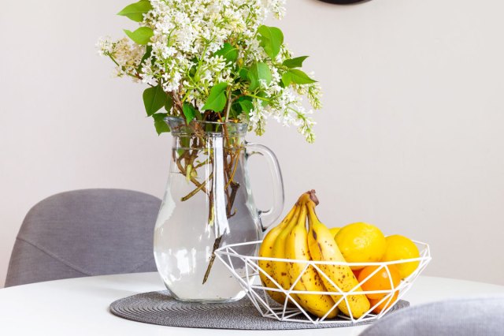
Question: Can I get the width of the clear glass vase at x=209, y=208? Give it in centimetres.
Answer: 16.0 centimetres

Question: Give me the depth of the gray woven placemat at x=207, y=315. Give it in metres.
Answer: 1.320 metres

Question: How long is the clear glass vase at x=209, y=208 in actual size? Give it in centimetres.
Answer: 25.2 centimetres

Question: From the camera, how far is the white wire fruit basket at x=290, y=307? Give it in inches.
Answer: 53.1 inches

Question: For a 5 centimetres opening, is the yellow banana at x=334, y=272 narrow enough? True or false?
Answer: True

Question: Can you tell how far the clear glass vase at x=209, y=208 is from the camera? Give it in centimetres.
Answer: 139.0 centimetres

